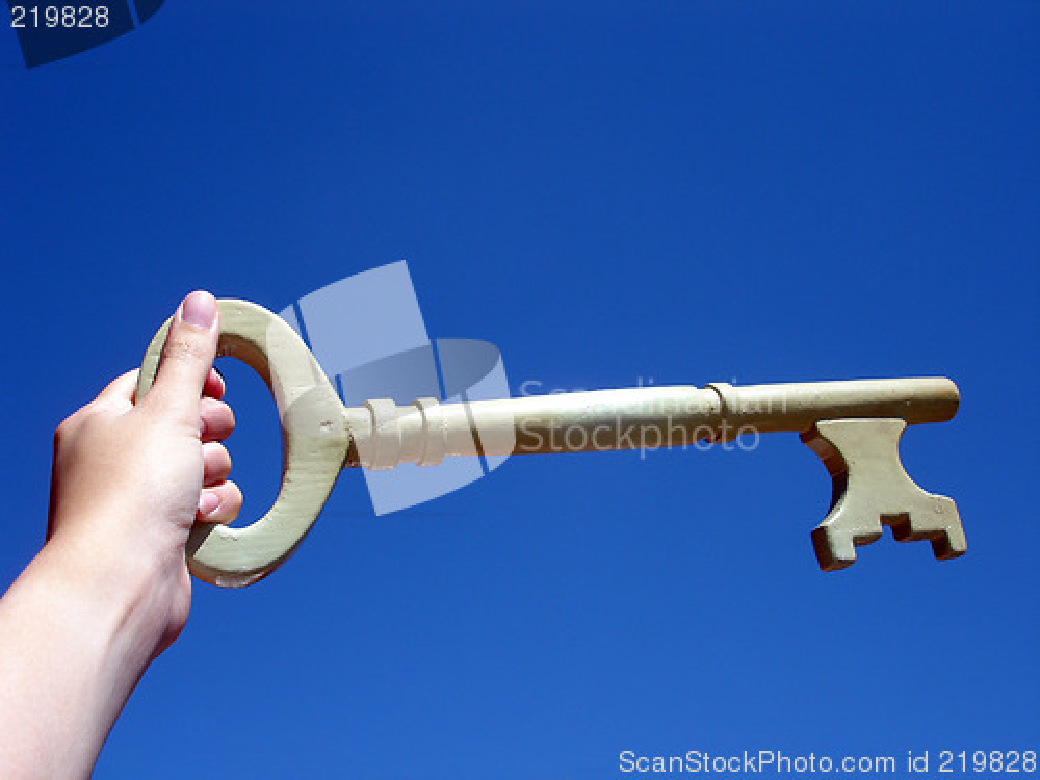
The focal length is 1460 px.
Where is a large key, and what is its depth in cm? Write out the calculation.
Pixel: (568, 425)
Opposite edges: (138, 394), (949, 419)
Apparent span = sqrt((949 - 138)**2 + (419 - 394)**2) = 811 px
Actual span ~ 41.0 cm
Depth = focal length * actual span / apparent span = 1460 * 41.0 / 811 = 73.8 cm
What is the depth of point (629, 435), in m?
0.75
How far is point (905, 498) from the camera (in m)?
0.78
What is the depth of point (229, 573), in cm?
64.9
